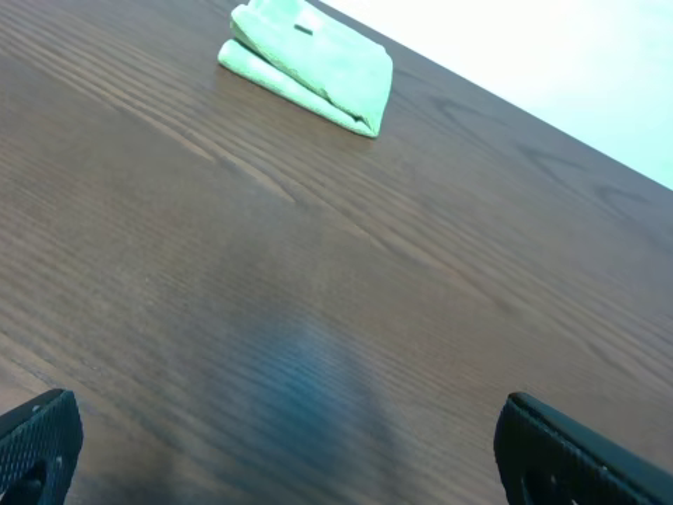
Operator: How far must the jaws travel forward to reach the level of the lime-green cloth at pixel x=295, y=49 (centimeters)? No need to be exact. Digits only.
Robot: 37
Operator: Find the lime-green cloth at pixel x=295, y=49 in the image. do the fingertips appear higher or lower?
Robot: lower
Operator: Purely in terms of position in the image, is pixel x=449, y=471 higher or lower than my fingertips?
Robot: lower
